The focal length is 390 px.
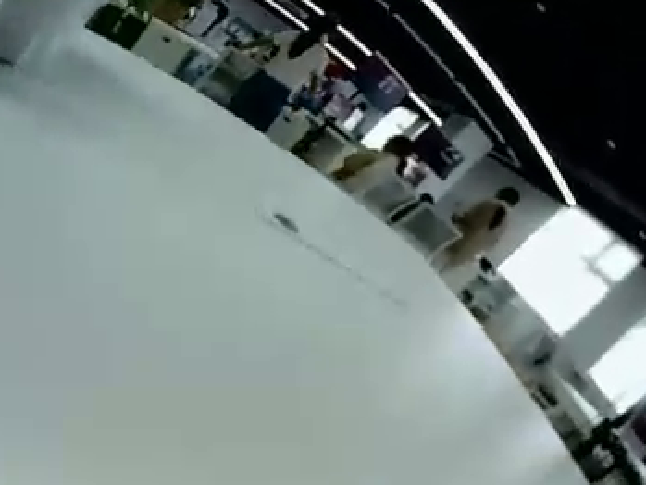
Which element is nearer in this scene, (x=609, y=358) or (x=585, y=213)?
(x=609, y=358)

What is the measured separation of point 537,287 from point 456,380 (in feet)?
16.856

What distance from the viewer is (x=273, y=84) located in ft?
8.336

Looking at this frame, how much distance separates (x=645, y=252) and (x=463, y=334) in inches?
197.90

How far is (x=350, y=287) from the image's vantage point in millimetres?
494

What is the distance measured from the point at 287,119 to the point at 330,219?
2.527 meters

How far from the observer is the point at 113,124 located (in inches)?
15.56

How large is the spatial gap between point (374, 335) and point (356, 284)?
0.114 meters

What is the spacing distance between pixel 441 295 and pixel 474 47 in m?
3.765

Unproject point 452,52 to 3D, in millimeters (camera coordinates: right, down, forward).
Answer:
(1608, -2694, 4724)

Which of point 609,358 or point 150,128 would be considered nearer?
point 150,128

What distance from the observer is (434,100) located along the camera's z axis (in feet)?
20.898

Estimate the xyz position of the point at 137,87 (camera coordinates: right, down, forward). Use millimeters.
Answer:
(-317, -280, 583)

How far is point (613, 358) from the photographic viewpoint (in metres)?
3.588

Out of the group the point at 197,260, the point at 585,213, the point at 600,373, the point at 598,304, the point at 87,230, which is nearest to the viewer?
the point at 87,230

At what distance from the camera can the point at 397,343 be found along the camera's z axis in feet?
1.446

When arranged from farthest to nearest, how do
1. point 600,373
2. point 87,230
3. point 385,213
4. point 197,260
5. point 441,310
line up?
point 600,373
point 385,213
point 441,310
point 197,260
point 87,230

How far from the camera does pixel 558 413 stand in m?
1.725

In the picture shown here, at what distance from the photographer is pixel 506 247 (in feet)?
17.992

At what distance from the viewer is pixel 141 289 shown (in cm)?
22.3

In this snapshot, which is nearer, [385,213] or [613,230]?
[385,213]

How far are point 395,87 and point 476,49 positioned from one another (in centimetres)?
123.9

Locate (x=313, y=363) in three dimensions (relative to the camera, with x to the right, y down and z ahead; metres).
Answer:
(-0.008, 0.091, 0.286)
